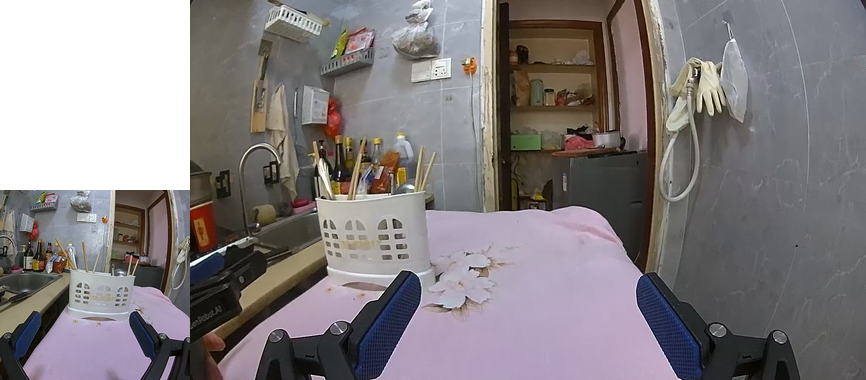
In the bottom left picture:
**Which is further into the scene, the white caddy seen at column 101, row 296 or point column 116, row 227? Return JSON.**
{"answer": "point column 116, row 227"}

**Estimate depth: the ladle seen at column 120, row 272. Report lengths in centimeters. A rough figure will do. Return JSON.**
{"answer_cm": 34}

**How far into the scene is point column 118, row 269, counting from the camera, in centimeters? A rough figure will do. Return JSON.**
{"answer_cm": 35}

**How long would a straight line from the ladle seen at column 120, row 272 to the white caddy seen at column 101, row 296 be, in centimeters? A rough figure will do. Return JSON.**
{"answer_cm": 11}

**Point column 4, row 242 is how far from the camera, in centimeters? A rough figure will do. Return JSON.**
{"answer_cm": 55}

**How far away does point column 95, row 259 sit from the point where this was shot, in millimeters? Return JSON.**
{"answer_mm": 956}

